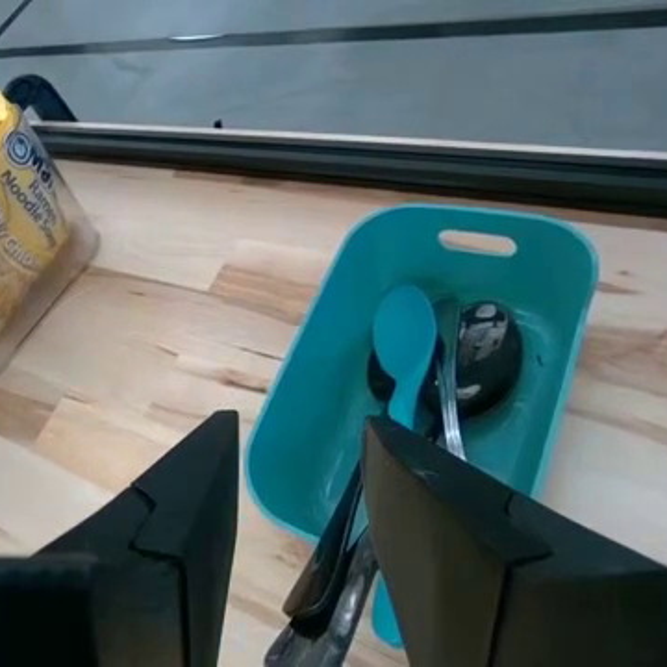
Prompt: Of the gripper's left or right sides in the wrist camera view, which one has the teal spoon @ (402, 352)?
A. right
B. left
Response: A

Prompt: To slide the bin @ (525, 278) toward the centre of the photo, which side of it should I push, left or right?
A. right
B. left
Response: A

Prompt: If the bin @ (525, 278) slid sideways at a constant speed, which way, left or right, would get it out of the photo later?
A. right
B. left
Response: B

